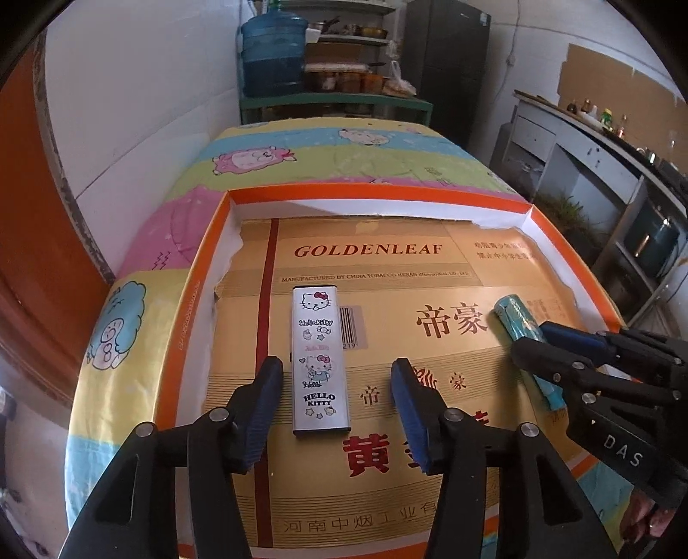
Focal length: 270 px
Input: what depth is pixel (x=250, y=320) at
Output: Pixel (x=250, y=320) has a depth from the camera of 14.3 centimeters.
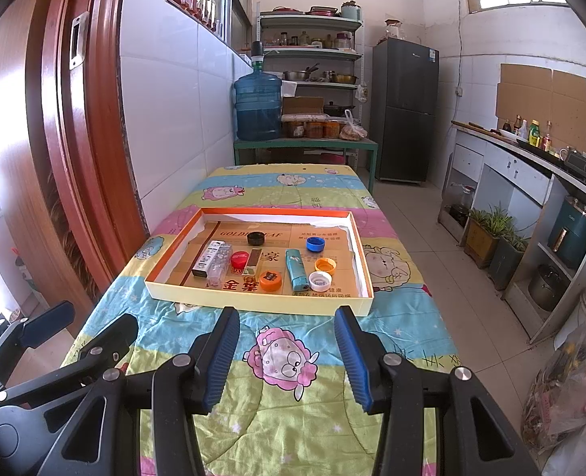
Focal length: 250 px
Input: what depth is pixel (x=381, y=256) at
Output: Pixel (x=381, y=256) has a depth from the camera of 39.5 centimeters.
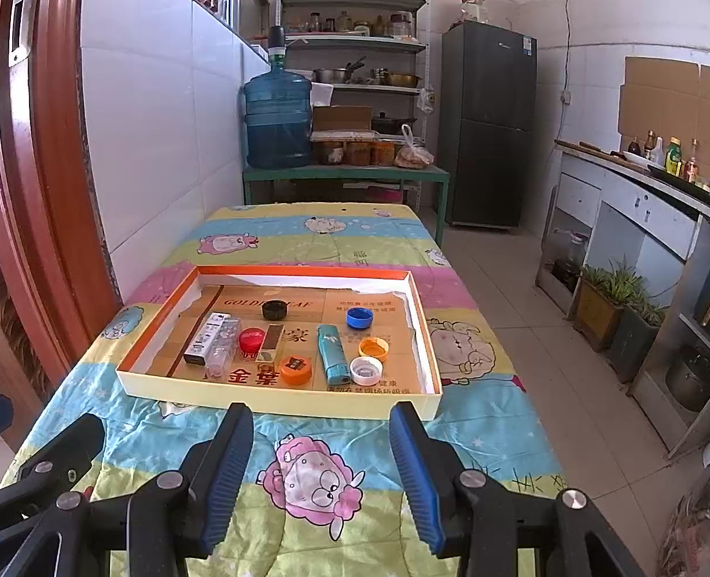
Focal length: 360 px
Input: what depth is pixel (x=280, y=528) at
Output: Pixel (x=280, y=528) has a depth from the camera of 19.7 centimeters.
